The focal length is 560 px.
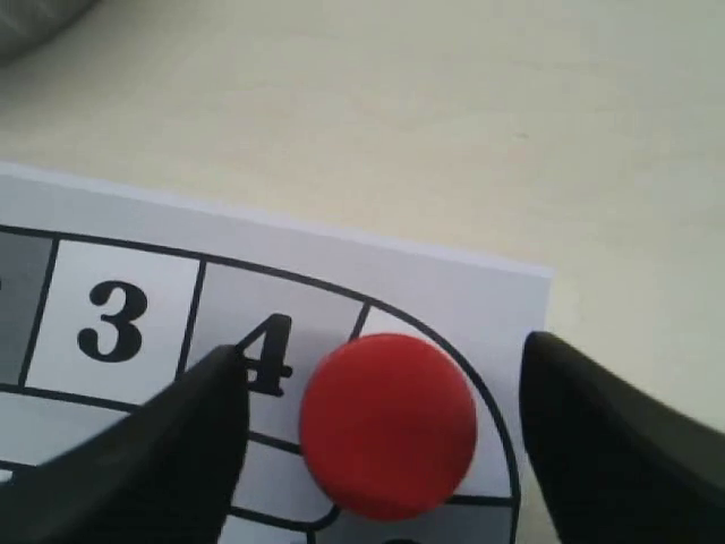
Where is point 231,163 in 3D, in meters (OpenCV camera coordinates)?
(-0.040, -0.027, 0.172)

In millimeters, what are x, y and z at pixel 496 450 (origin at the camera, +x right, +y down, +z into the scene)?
(37, 55, 155)

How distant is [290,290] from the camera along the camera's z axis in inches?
6.45

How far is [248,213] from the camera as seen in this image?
169 millimetres

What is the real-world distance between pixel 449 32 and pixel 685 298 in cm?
10.6

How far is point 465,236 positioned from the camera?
0.543 ft

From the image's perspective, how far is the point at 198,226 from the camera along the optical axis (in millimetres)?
168

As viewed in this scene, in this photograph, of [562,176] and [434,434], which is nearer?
[434,434]

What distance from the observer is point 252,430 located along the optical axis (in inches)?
6.21

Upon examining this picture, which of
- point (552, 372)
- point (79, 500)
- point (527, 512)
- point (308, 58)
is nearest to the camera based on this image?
point (79, 500)

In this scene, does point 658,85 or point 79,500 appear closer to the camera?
point 79,500

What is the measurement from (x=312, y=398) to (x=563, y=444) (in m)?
0.045

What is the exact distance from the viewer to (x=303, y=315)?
0.533 feet

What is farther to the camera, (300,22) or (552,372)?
(300,22)

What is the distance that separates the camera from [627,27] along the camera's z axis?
6.90 inches

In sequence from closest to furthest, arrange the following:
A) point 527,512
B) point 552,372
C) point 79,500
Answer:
point 79,500
point 552,372
point 527,512

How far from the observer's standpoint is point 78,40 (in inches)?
7.17

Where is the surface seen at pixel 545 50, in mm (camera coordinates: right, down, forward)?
(57, -62, 175)

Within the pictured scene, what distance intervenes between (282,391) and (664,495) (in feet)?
0.364

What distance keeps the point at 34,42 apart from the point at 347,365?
0.151 metres

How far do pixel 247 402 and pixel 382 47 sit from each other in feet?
0.386

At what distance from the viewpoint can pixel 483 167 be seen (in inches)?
6.66

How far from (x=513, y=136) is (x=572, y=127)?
0.018 meters
